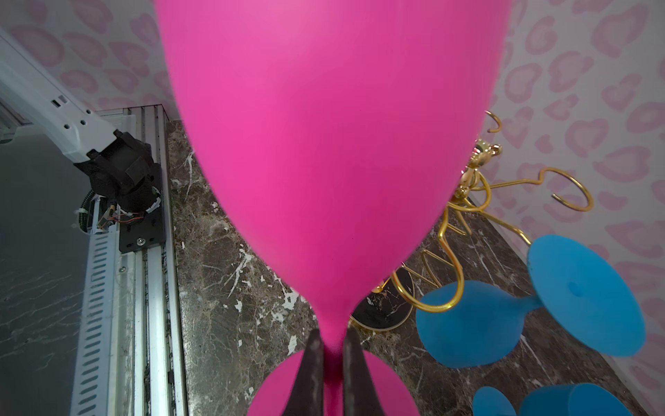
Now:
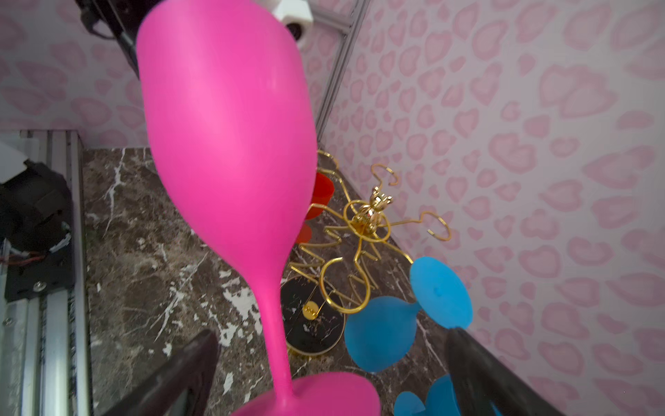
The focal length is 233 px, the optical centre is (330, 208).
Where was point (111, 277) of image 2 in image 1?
[192, 237]
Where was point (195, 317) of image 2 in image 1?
[262, 279]
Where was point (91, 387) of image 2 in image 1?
[181, 330]
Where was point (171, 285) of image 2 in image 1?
[241, 247]
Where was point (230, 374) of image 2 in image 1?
[293, 337]
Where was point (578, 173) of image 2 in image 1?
out of view
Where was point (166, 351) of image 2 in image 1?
[238, 307]
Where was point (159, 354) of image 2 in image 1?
[232, 310]
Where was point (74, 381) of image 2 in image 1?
[169, 323]
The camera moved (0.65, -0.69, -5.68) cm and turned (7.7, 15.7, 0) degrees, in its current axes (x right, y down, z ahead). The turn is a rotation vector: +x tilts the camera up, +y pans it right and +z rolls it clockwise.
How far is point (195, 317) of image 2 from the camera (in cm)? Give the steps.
Match in image 1: (262, 279)
Lens distortion: small, but non-square pixels can throw off triangulation
Depth by eye ≈ 42.0 cm
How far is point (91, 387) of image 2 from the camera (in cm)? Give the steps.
Match in image 1: (181, 330)
Lens distortion: small, but non-square pixels can throw off triangulation
Depth by eye ≈ 32.3 cm
